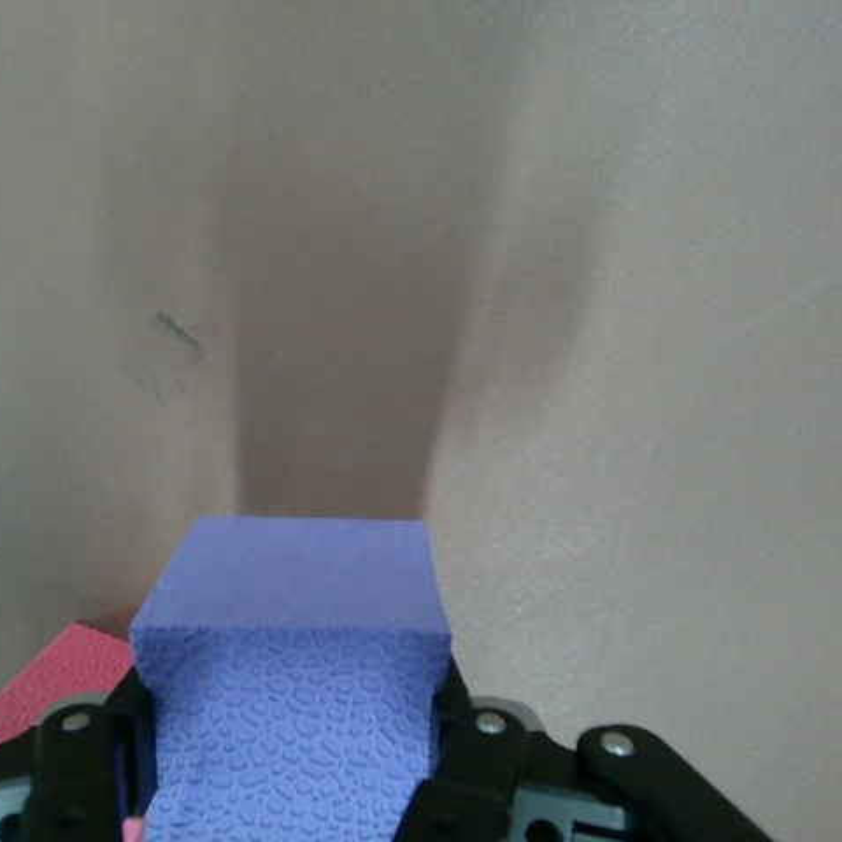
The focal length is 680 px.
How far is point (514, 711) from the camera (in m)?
0.13
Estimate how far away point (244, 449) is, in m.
0.23
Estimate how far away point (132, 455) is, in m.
0.23
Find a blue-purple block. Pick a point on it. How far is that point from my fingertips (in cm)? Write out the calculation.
Where the fingertips would meet: pixel (301, 685), depth ≈ 16.4 cm
Blue-purple block: pixel (293, 641), depth ≈ 12.5 cm
Ahead = object depth - fingertip depth = 12.5 - 16.4 = -3.9 cm
Right of the fingertips ≈ 0.1 cm
Down from the fingertips ≈ -2.3 cm
Straight-line distance = √(ahead² + right² + down²) = √((-3.9)² + 0.1² + (-2.3)²) = 4.5 cm
